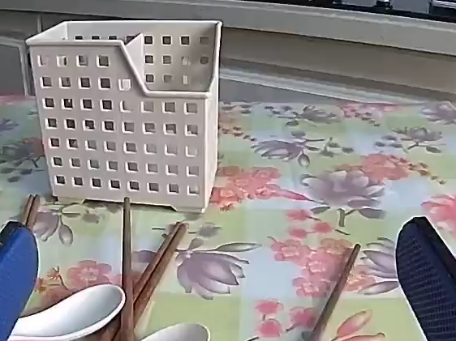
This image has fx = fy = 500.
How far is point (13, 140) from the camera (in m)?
0.559
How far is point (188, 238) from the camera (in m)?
0.381
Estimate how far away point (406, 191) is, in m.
0.443
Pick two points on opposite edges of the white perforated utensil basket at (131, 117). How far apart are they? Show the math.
Physical size ≈ 16.3 cm
Edges: (123, 203), (125, 21)
Apparent size = √((125 - 123)² + (203 - 21)²) = 182 px
